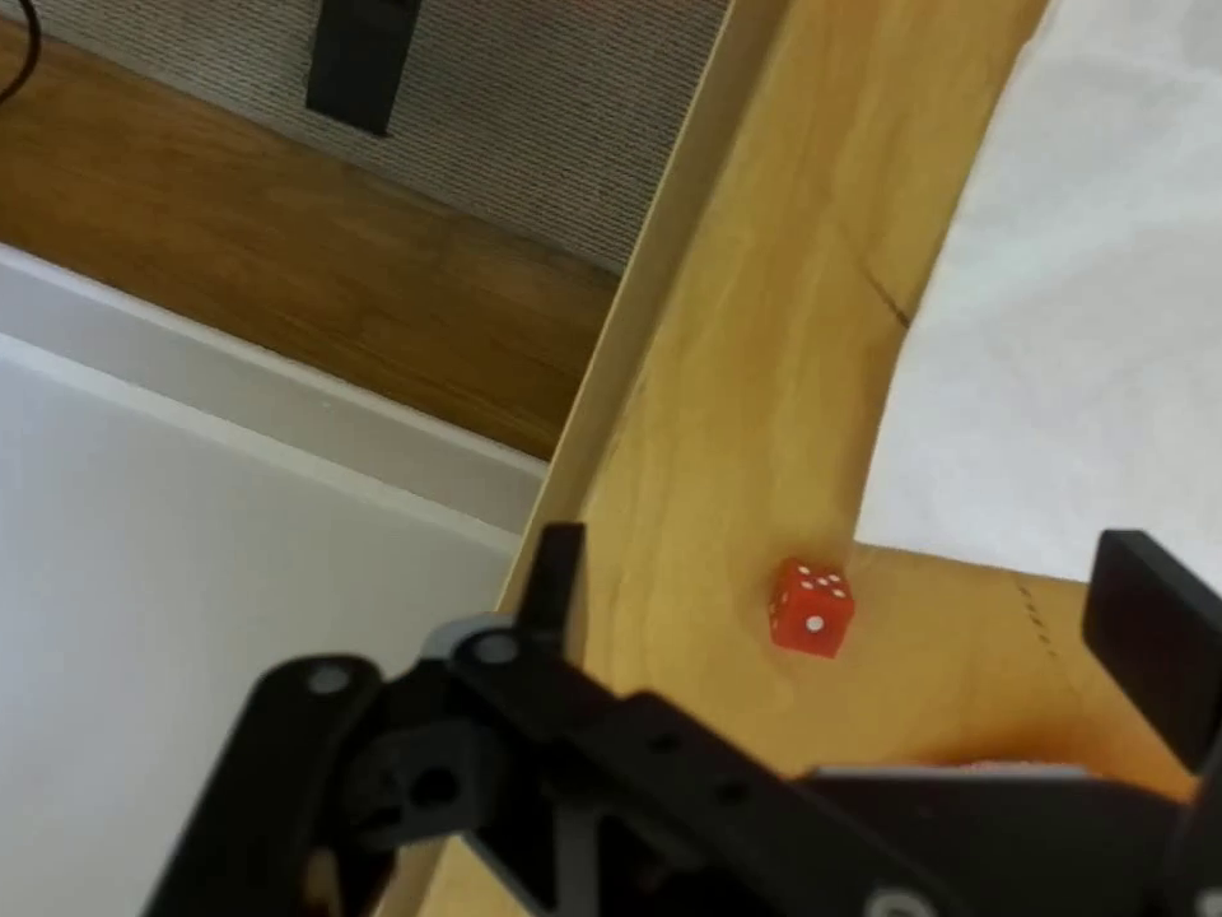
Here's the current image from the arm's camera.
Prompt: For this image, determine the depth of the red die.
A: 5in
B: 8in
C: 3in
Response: B

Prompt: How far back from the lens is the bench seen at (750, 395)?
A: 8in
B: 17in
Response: A

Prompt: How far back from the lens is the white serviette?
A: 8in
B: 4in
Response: A

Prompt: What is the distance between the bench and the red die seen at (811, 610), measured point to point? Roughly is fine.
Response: 2in

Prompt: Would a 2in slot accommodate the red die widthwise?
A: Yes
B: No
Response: A

